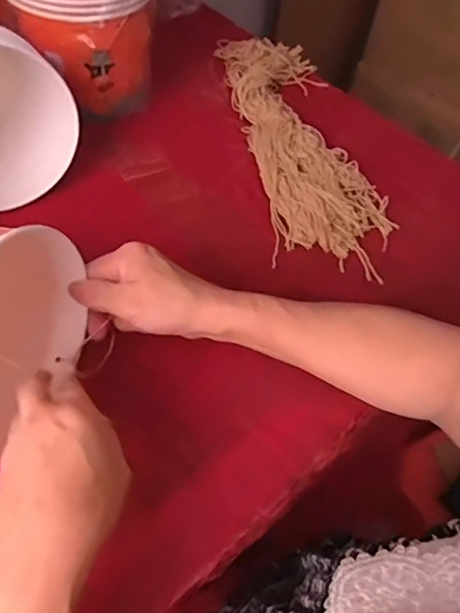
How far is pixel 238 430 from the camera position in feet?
1.291

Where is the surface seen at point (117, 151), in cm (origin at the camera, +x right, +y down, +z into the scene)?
(-13.9, -19.1, 63.4)

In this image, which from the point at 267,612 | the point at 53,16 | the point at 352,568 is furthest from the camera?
the point at 53,16

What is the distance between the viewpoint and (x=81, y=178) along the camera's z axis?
21.55 inches

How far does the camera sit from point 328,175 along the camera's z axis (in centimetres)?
58.4

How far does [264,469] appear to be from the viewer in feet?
1.272

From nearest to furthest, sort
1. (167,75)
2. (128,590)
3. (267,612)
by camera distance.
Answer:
(128,590) → (267,612) → (167,75)

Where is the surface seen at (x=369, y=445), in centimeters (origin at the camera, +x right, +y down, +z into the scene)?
(20.3, 20.3, 75.1)

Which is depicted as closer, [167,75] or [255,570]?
[255,570]

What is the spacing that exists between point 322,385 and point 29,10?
47.5 cm

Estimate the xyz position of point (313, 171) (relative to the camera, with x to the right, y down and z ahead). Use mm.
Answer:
(95, -154, 584)

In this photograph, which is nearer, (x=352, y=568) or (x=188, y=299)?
(x=352, y=568)

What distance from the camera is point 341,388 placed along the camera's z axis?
434mm

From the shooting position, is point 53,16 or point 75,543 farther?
point 53,16

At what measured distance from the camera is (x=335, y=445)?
0.429 meters

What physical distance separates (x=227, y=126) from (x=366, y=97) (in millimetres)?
1058

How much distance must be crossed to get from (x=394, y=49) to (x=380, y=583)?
1.467 metres

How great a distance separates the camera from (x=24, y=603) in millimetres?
237

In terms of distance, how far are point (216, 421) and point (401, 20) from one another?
1.359 m

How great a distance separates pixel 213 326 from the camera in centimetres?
40.1

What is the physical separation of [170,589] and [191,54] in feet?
2.214

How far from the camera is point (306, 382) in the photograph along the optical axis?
43.5 centimetres

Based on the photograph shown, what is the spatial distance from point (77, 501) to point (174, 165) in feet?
1.388
